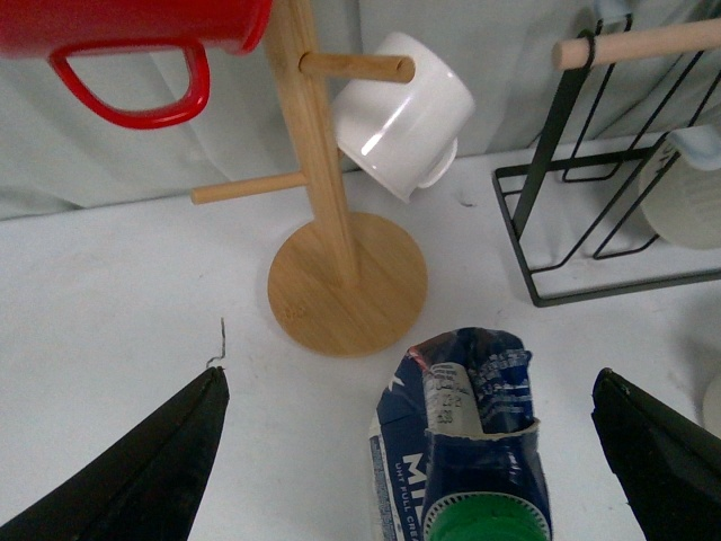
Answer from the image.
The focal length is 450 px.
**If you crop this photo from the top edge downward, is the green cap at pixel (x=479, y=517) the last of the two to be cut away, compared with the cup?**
yes

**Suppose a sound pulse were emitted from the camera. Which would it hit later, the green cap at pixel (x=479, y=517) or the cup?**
the cup

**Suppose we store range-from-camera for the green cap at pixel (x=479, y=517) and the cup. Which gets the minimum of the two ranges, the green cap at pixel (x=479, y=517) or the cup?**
the green cap

